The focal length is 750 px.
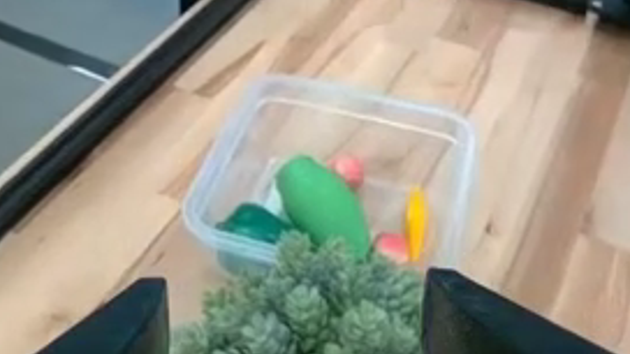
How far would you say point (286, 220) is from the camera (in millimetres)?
519

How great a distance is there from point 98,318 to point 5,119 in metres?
1.957

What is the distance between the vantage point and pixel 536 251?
556 mm

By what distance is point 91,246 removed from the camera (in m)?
0.522

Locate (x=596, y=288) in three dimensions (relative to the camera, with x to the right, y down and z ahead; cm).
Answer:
(18.8, 7.6, 53.6)

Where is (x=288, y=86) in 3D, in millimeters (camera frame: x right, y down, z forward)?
(-22, -68, 566)

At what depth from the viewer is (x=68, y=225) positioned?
532 mm

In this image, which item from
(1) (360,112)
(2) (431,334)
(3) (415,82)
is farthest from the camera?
(3) (415,82)

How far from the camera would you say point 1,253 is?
50.8 cm

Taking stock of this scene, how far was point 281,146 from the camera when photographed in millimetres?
613

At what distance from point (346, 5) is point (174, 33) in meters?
0.184

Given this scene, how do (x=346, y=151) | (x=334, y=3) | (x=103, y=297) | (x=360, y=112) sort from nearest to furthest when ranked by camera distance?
(x=103, y=297), (x=360, y=112), (x=346, y=151), (x=334, y=3)

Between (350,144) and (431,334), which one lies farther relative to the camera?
(350,144)

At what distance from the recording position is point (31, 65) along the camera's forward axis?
2.041 m

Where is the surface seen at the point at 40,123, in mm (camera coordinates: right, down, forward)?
(-713, -138, 1870)

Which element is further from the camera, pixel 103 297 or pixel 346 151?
pixel 346 151

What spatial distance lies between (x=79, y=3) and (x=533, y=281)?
2051mm

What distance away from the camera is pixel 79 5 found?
226.8 centimetres

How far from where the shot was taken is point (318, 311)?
13.12 inches

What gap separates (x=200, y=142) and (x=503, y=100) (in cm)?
26.8

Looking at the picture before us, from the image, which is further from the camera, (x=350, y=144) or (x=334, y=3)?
(x=334, y=3)

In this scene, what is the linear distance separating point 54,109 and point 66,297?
153.8cm

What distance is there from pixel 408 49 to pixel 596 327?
31.9 cm
